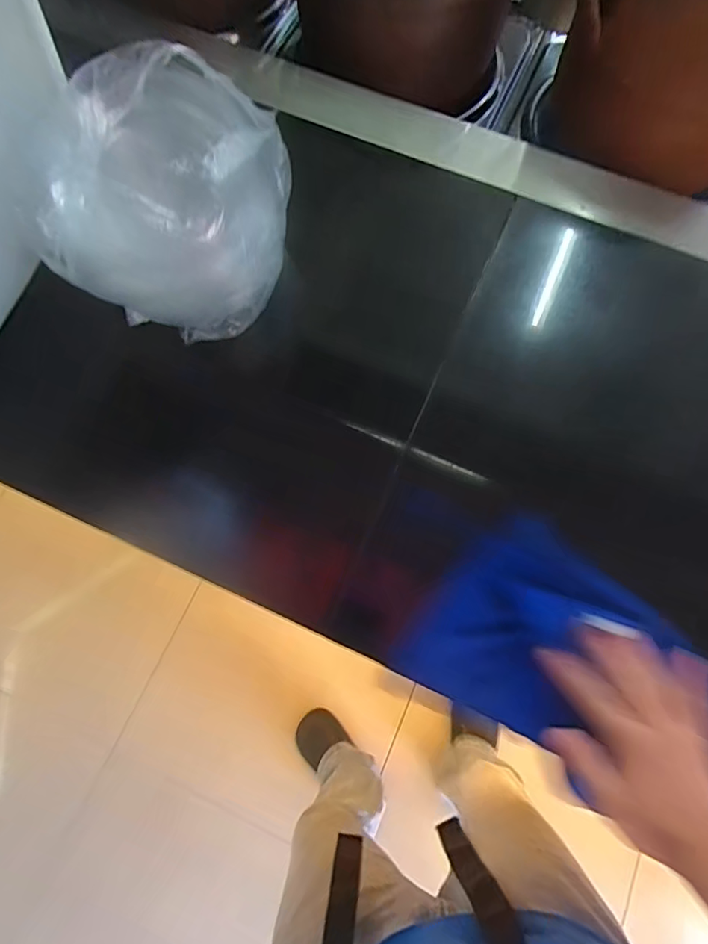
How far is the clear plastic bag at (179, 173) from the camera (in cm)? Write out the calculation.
Endpoints: (184, 45), (186, 343)
True size ≈ 25.5 cm
Size in pixels = √((186 − 184)² + (343 − 45)²) = 298 px
Focal length ≈ 500 px
Depth = focal length × true size / size in pixels = 500 × 25.5 / 298 = 42.8 cm
